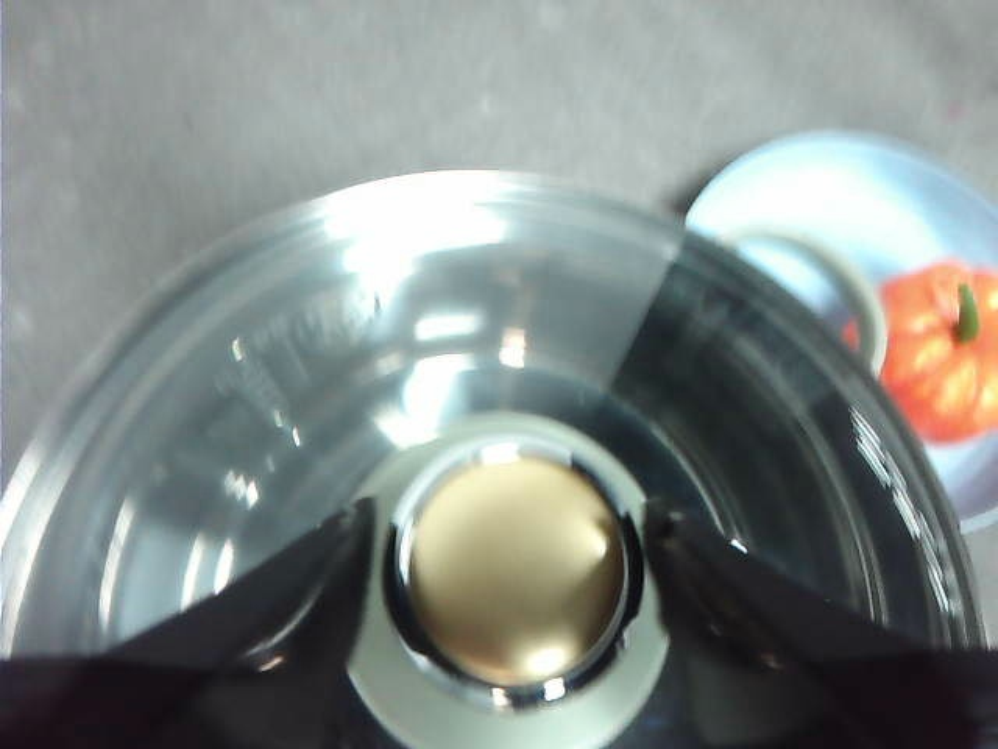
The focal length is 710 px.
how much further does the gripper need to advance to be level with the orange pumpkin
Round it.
18 centimetres.
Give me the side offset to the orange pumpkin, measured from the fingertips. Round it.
19 centimetres to the right.
